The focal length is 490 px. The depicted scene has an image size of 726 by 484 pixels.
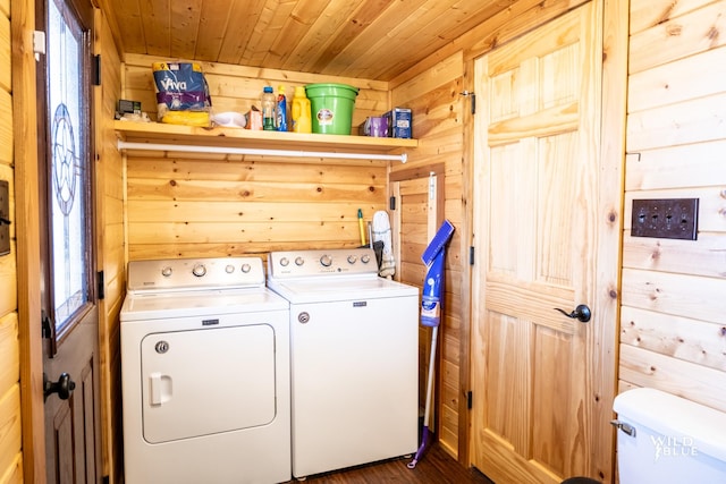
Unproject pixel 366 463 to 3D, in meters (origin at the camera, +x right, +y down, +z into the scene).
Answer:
(0.02, 1.11, 2.47)

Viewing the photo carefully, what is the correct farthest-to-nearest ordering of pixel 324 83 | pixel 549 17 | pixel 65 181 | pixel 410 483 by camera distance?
1. pixel 324 83
2. pixel 410 483
3. pixel 549 17
4. pixel 65 181

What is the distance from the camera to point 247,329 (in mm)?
2225

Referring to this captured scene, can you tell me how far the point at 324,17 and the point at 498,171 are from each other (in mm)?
1032

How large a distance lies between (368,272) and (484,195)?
97 centimetres

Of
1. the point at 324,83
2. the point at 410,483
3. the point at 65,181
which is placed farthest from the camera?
the point at 324,83

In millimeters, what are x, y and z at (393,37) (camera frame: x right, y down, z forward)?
(148, -1008, 2418)

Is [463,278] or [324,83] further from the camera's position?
[324,83]

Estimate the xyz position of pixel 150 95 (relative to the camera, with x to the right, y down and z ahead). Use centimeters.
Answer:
(-116, -80, 268)

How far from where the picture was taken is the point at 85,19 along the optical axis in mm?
1665

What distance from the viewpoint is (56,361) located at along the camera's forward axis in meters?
1.21

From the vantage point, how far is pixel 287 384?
7.56 ft

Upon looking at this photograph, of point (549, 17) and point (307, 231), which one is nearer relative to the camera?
point (549, 17)

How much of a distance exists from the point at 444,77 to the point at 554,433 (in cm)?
176

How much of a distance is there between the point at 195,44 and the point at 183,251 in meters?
1.11

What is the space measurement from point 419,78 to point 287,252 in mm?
1250

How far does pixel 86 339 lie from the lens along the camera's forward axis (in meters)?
1.64

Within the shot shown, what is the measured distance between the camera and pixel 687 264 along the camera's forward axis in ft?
4.57

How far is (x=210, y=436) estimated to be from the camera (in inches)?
86.0

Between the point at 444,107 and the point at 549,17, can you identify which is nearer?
the point at 549,17

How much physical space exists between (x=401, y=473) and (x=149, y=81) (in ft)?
8.04

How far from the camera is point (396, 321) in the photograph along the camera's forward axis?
248 cm

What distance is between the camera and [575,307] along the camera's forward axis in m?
1.79
